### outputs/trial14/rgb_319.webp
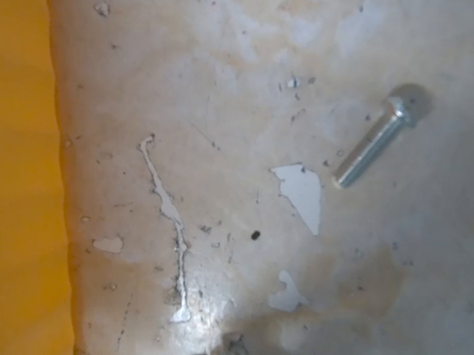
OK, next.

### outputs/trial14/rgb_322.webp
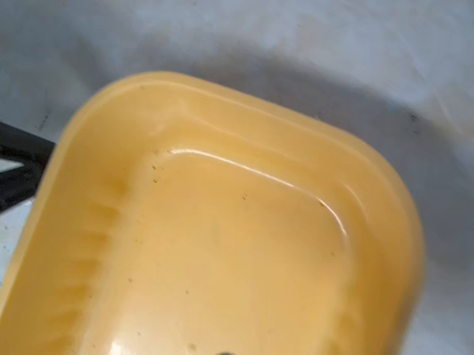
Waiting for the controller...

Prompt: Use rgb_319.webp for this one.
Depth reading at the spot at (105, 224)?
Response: 0.107 metres

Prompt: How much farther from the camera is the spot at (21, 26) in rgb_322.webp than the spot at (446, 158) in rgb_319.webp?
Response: 0.147 metres

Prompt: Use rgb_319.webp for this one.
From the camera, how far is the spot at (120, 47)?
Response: 0.103 metres

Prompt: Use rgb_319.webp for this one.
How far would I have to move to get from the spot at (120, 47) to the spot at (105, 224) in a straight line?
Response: 0.050 metres

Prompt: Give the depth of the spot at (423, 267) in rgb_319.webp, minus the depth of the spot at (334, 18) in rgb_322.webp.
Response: -0.130 metres

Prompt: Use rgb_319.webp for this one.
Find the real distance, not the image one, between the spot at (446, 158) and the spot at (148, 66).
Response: 0.083 metres

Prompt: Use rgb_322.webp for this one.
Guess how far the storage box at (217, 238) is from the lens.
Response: 0.203 metres

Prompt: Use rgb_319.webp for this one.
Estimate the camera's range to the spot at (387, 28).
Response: 0.095 metres

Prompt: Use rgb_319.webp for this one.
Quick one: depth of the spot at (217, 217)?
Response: 0.103 metres

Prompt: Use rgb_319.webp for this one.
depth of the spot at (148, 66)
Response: 0.102 metres

